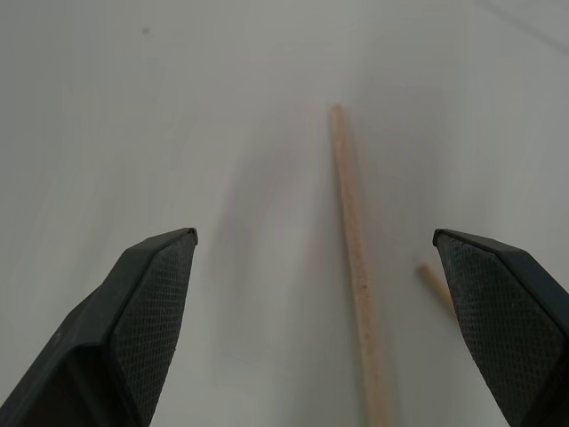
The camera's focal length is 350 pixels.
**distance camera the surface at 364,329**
Approx. 0.140 m

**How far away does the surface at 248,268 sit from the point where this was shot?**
Approx. 0.142 m

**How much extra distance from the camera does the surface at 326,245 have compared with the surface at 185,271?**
Approx. 0.054 m

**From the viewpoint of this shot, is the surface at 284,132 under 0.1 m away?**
Nope

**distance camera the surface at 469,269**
Approx. 0.085 m

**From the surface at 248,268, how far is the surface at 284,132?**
Approx. 0.062 m

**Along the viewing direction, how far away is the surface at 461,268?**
Approx. 0.089 m

